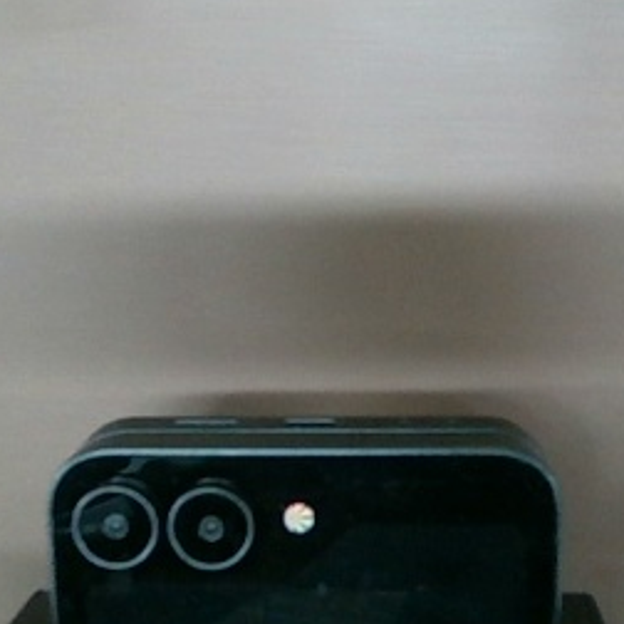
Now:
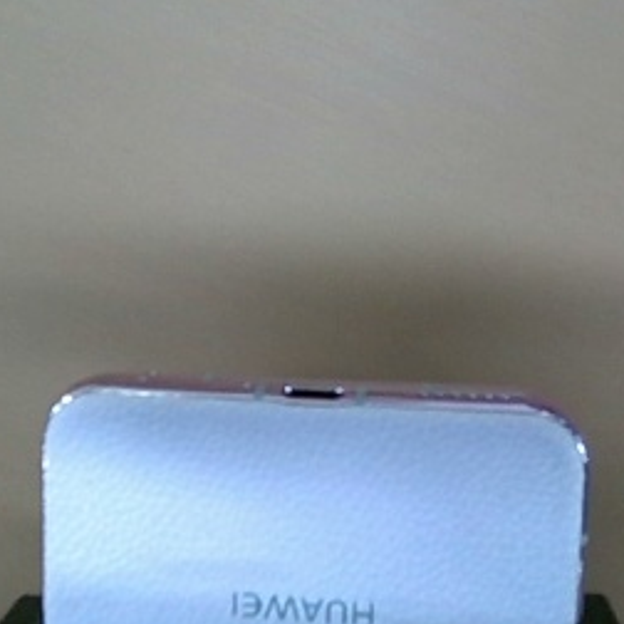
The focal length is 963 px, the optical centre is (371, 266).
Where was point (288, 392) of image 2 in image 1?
moved
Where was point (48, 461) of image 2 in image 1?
moved
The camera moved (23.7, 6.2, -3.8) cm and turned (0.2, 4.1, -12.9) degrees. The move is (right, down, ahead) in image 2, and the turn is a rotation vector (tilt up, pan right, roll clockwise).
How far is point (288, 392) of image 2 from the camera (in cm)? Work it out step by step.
Same point in image 1: it moved, so can't triangulate
Estimated depth ≈ 12.8 cm
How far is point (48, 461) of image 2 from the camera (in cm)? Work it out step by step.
Same point in image 1: it moved, so can't triangulate
Estimated depth ≈ 12.8 cm
